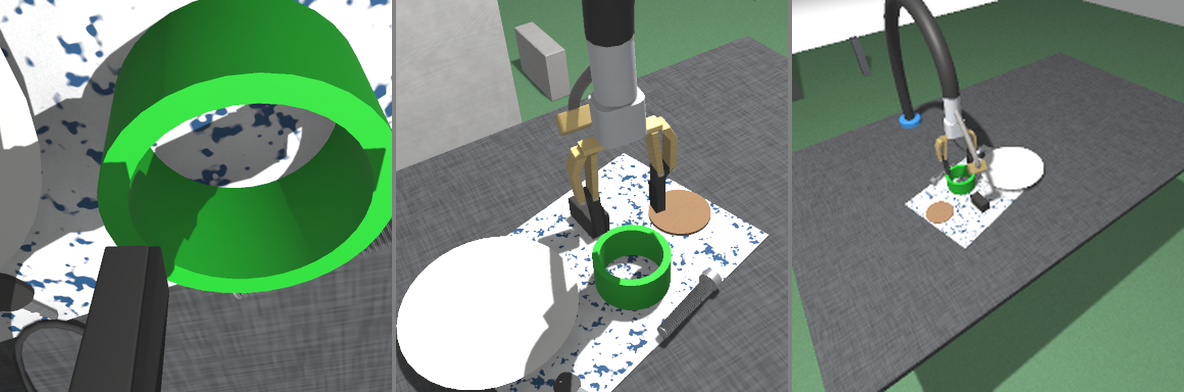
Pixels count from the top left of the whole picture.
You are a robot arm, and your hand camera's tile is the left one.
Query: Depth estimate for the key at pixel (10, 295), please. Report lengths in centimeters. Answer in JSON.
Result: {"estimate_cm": 26.4}
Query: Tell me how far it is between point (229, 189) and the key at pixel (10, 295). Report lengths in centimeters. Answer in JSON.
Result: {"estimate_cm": 13.1}
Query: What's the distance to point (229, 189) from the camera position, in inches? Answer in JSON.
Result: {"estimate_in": 8.5}
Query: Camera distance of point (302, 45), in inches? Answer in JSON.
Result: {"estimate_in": 5.4}
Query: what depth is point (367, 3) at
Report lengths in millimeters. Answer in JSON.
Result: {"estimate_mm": 159}
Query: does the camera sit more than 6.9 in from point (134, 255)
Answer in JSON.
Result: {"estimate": false}
